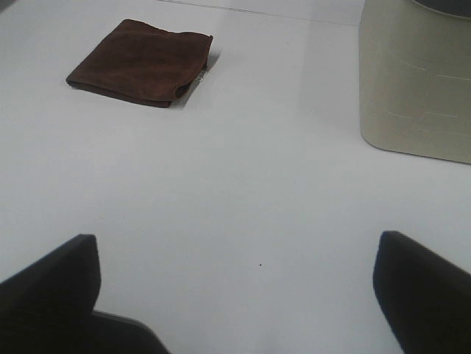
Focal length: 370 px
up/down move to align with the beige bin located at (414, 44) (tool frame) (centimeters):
up by 5.2
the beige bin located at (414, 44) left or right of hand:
right
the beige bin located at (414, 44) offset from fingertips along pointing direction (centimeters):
27.1
